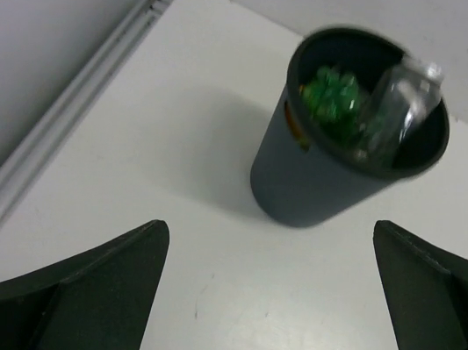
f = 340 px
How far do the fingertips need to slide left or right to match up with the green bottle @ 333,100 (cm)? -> I'd say 5.4 centimetres to the right.
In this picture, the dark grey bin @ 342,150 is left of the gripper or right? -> Confirmed: right.
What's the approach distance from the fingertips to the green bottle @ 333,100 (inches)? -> The green bottle @ 333,100: 7.6 inches.
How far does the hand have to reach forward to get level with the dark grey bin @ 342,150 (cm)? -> It's 14.8 centimetres.
